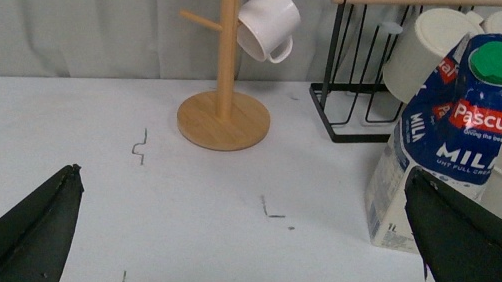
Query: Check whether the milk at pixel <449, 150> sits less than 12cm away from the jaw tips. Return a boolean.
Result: False
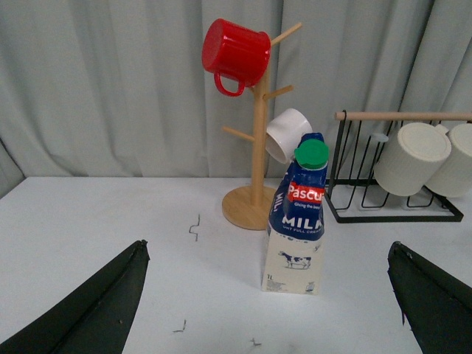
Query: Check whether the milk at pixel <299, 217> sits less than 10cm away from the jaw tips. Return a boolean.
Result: False
